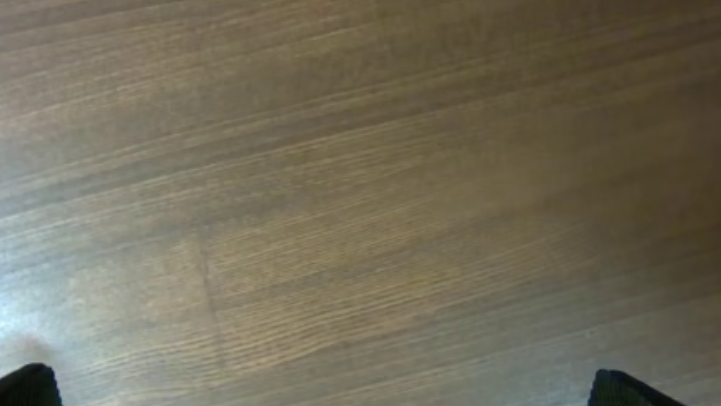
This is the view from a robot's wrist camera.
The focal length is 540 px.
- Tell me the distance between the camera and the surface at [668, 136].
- About 403 mm
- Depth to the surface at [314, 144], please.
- About 381 mm
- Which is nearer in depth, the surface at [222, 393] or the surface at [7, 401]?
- The surface at [7, 401]
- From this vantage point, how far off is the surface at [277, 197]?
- About 376 mm
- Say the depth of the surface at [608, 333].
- About 385 mm
